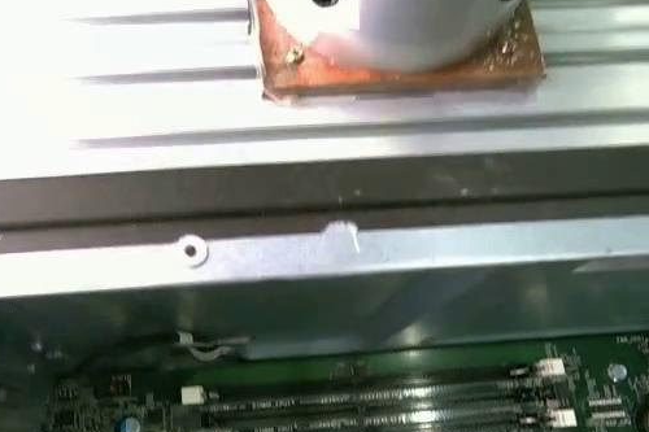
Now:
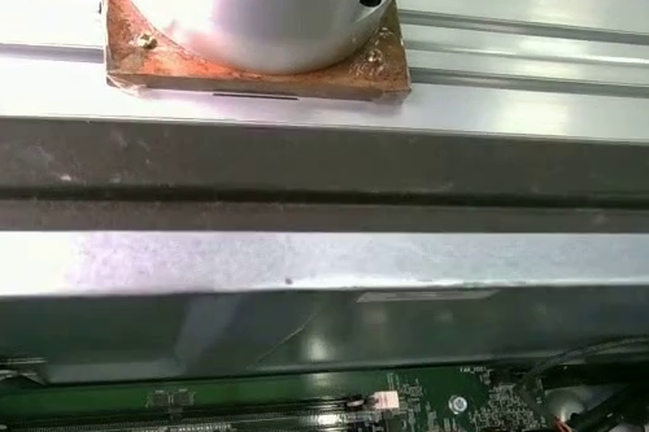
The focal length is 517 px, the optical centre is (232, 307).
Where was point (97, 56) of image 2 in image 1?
[252, 73]
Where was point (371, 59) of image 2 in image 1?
[505, 49]
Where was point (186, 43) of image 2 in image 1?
[330, 54]
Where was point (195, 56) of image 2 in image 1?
[339, 65]
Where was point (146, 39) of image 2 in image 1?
[295, 54]
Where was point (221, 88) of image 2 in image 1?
[364, 92]
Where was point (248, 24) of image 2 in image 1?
[394, 32]
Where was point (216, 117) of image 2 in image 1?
[360, 119]
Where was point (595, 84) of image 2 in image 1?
out of view
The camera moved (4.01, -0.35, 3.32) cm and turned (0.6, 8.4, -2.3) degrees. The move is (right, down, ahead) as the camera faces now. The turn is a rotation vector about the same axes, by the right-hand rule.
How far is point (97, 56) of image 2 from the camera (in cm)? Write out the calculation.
In image 1: (252, 73)
Lens distortion: small
Corrected for the turn = (252, 73) rotated by (-0.6, -8.4, 2.3) degrees = (185, 78)
Parallax in x = 185 - 97 = 88 px
Pixels from centre = 185 - 232 = -47 px
Depth = (focal length * move right - pixels from centre * move ahead) / parallax = (517 * 4.01 - (-47) * 3.32) / 88 = (2073.17 - (-156.04)) / 88 = 2229.21 / 88 = 25.3 cm
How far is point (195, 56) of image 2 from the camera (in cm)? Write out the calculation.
In image 1: (339, 65)
Lens distortion: small
Corrected for the turn = (339, 65) rotated by (-0.6, -8.4, 2.3) degrees = (271, 79)
Parallax in x = 271 - 195 = 76 px
Pixels from centre = 271 - 232 = 39 px
Depth = (focal length * move right - pixels from centre * move ahead) / parallax = (517 * 4.01 - 39 * 3.32) / 76 = (2073.17 - 129.48) / 76 = 1943.69 / 76 = 25.6 cm
